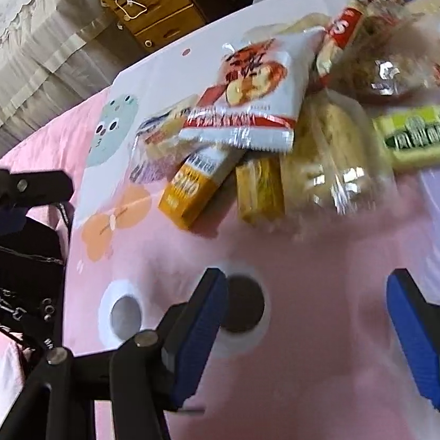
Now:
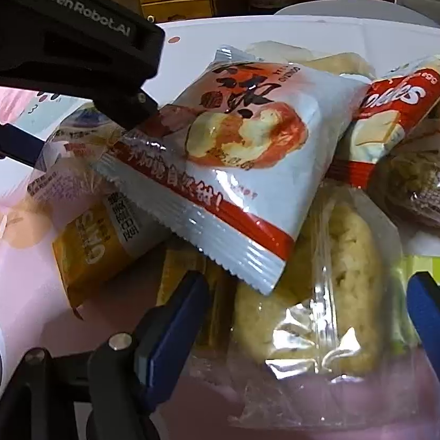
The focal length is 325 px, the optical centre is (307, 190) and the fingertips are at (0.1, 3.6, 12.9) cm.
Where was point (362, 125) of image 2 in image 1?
[321, 54]
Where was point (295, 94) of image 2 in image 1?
[275, 53]
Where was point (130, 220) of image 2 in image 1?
[209, 163]
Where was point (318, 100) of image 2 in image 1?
[288, 51]
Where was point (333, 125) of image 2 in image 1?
[302, 60]
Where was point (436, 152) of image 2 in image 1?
[383, 54]
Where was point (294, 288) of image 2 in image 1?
[307, 154]
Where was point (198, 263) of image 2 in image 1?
[255, 167]
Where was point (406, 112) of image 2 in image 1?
[338, 38]
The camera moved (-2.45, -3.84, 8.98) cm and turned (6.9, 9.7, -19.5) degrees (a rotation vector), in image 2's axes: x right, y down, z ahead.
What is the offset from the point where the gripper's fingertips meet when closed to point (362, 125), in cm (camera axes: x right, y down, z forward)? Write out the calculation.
Match in image 1: (321, 54)
Lens distortion: small
With the camera's turn undone = (321, 54) rotated by (-6.9, -9.7, 19.5) degrees = (304, 101)
Parallax in x = 304 - 362 = -58 px
Pixels from centre = 304 - 307 = -3 px
Depth = (focal length * move right - pixels from centre * move ahead) / parallax = (325 * (-2.45) - (-3) * 8.98) / (-58) = (-796.25 - (-26.94)) / (-58) = -769.31 / (-58) = 13.3 cm
Right of the camera = (x - centre x) * depth / focal length = (362 - 307) * 13.3 / 325 = 2.3 cm
Down from the camera = (y - centre y) * depth / focal length = (125 - 190) * 13.3 / 325 = -2.7 cm
Offset = (right, down, depth) - fingertips = (2.3, -2.7, 13.3) - (0.1, 3.6, 12.9) = (2.2, -6.3, 0.4) cm
If I closed now, would that point be between the fingertips? no
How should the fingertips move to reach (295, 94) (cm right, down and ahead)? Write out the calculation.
Match in image 1: (275, 53)
Lens distortion: noticeable, but triangulation still works here
With the camera's turn undone = (275, 53) rotated by (-6.9, -9.7, 19.5) degrees = (262, 83)
Parallax in x = 262 - 295 = -33 px
Pixels from centre = 262 - 307 = -45 px
Depth = (focal length * move right - pixels from centre * move ahead) / parallax = (325 * (-2.45) - (-45) * 8.98) / (-33) = (-796.25 - (-404.1)) / (-33) = -392.15 / (-33) = 11.9 cm
Right of the camera = (x - centre x) * depth / focal length = (295 - 307) * 11.9 / 325 = -0.4 cm
Down from the camera = (y - centre y) * depth / focal length = (94 - 190) * 11.9 / 325 = -3.5 cm
Offset = (right, down, depth) - fingertips = (-0.4, -3.5, 11.9) - (0.1, 3.6, 12.9) = (-0.5, -7.1, -1.0) cm
If I closed now, would that point be between the fingertips? no
